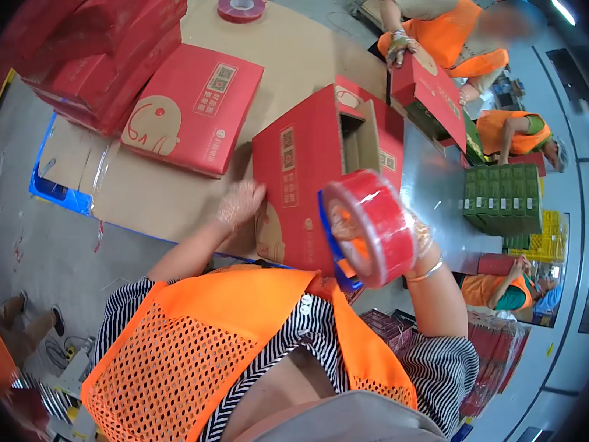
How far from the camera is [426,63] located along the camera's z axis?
19.81 inches

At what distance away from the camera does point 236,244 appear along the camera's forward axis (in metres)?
0.571

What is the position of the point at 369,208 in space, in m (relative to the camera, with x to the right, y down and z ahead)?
(0.062, -0.010, 0.179)

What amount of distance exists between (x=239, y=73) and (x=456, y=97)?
2.508 feet

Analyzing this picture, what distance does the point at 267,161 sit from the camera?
1.639 feet

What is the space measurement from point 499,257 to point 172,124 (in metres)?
2.016

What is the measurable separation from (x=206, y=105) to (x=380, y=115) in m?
0.531

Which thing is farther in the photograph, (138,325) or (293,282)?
(293,282)

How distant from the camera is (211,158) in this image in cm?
45.5

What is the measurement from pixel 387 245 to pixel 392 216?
0.025 metres

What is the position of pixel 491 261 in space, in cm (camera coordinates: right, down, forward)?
(143.9, 30.7, 115.8)

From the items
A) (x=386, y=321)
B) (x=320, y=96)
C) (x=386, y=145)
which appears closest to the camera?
(x=320, y=96)

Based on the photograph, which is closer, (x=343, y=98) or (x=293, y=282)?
(x=293, y=282)

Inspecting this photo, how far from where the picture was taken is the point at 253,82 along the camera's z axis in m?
0.482

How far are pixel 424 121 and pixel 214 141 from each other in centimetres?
63.9

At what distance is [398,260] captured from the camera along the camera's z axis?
182 millimetres

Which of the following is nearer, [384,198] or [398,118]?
[384,198]

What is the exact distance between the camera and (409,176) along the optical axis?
839mm

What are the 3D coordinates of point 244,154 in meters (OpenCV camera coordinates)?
(-0.136, -0.181, 0.583)

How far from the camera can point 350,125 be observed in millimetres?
406

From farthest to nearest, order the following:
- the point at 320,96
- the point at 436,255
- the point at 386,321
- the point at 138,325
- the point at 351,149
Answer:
the point at 386,321 → the point at 351,149 → the point at 320,96 → the point at 436,255 → the point at 138,325

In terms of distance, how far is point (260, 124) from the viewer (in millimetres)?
594

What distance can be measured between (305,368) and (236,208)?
31.1 centimetres
